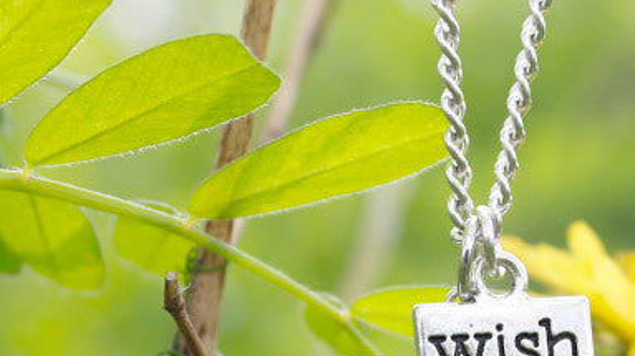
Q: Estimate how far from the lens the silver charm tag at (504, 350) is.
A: ~14.8 centimeters
